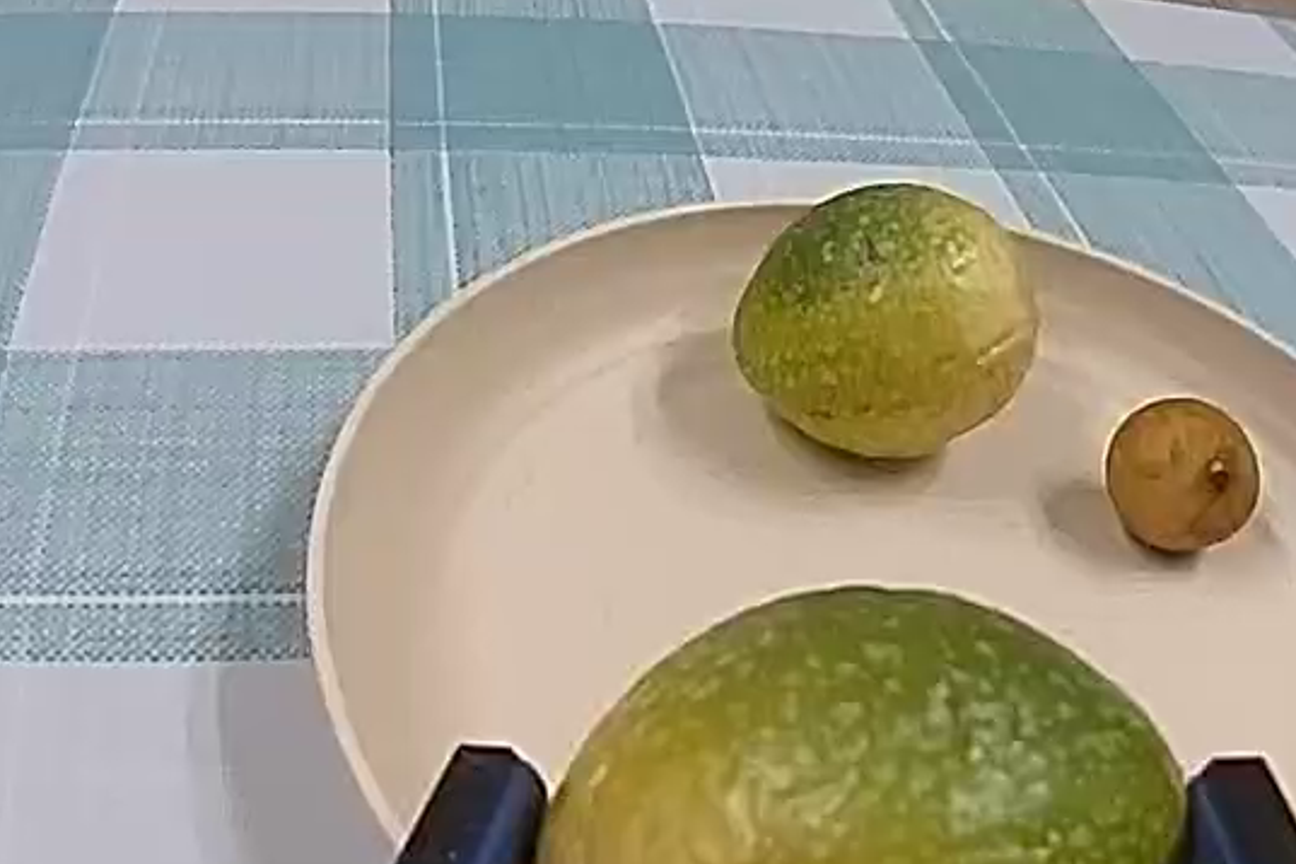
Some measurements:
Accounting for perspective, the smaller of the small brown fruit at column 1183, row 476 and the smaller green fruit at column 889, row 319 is the small brown fruit.
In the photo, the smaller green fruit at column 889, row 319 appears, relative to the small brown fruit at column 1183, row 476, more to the left.
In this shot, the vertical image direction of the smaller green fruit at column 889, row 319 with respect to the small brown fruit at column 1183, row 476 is up.
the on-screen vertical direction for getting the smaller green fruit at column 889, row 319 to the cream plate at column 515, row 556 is down
